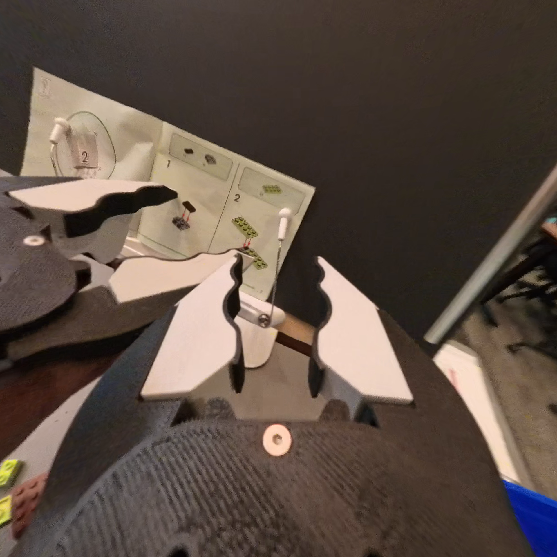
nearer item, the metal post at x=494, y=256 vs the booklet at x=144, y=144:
metal post
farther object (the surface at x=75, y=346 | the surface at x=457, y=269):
surface at x=457, y=269
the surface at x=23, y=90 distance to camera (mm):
205
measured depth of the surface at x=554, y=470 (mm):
1101
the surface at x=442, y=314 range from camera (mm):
181
